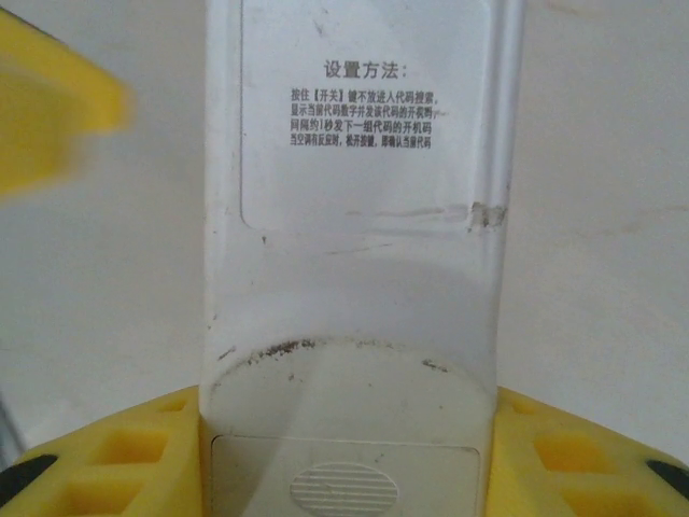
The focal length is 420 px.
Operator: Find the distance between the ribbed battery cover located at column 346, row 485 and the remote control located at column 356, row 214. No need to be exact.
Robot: 2 inches.
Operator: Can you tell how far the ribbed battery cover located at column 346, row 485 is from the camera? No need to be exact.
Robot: 3 inches.
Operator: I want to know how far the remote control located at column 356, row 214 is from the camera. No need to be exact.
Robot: 3 inches.
